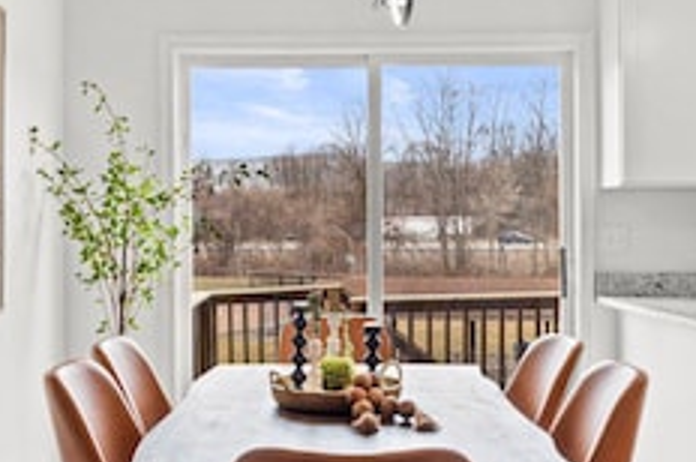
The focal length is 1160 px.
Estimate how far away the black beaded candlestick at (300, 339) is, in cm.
290.6
